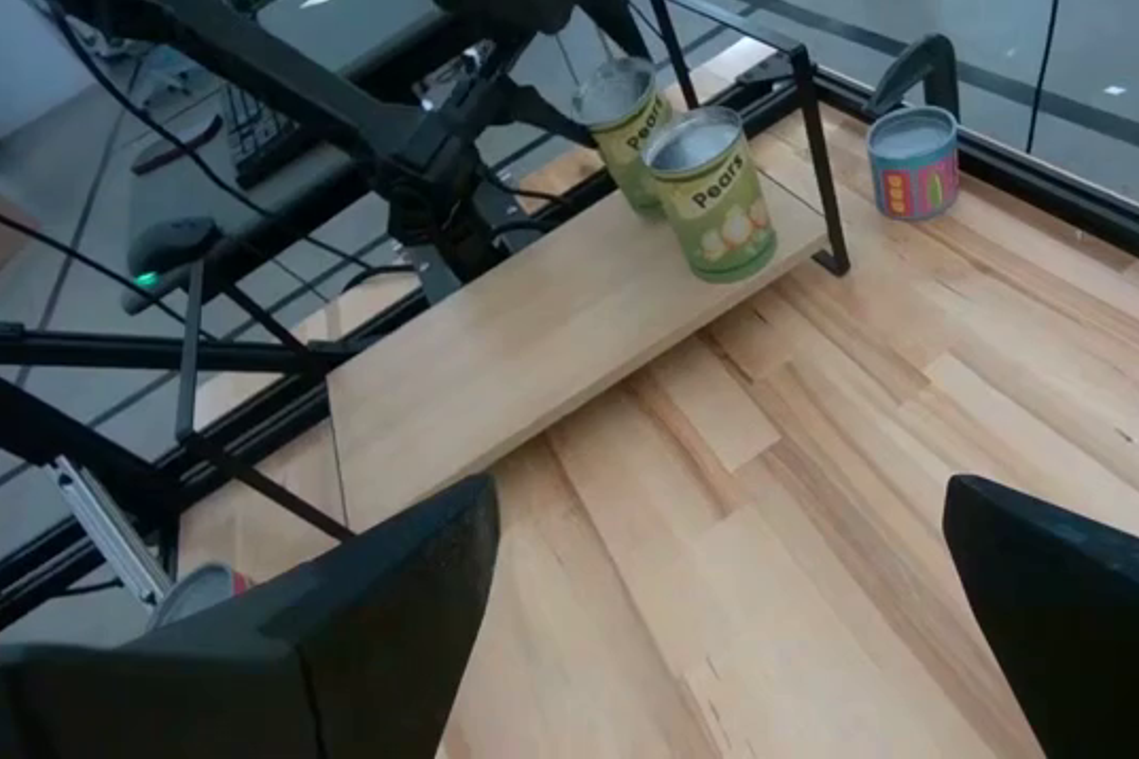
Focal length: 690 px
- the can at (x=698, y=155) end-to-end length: 11.3 cm
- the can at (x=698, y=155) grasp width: 6.3 cm
